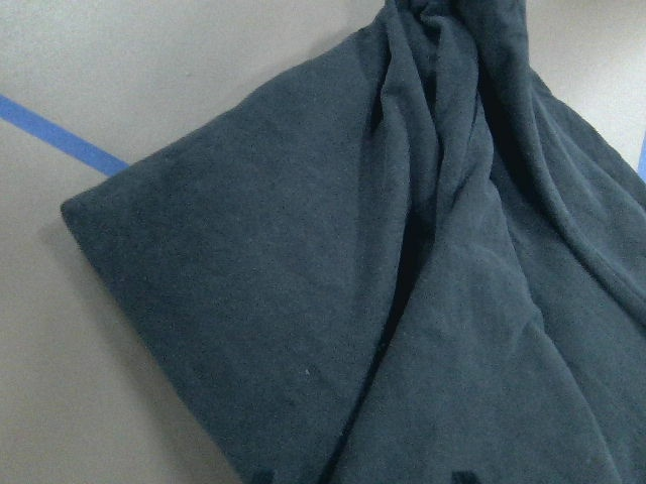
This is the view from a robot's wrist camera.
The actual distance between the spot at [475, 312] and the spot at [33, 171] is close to 203 millimetres.
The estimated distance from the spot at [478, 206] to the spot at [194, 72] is 160 millimetres.
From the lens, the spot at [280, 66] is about 259 millimetres away.
